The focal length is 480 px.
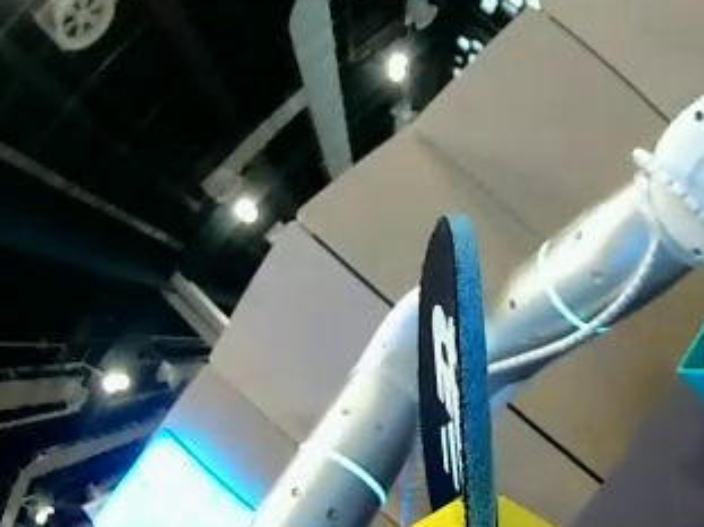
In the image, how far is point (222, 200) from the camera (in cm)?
639.3

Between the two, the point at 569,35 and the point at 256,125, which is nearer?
the point at 569,35

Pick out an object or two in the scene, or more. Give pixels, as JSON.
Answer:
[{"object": "insole", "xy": [460, 383]}]

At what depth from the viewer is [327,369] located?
1855 mm

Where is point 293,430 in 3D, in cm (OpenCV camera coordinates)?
(-28.1, 71.0, 198.7)

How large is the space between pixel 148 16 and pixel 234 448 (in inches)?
147.10

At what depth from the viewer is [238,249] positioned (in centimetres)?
667.3

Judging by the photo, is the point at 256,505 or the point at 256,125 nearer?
the point at 256,505

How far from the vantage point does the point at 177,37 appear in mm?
4106

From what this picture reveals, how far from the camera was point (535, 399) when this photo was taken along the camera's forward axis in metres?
1.64

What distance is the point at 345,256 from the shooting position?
1.76 m

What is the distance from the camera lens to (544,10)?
1811mm

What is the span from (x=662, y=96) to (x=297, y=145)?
5.15 meters

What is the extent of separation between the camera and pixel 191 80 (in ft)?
15.46

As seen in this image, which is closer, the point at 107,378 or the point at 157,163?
the point at 157,163

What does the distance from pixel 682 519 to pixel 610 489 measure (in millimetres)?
264

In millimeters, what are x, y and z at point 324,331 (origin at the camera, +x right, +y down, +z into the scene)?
(-107, 256, 1823)

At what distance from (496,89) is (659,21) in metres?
0.83
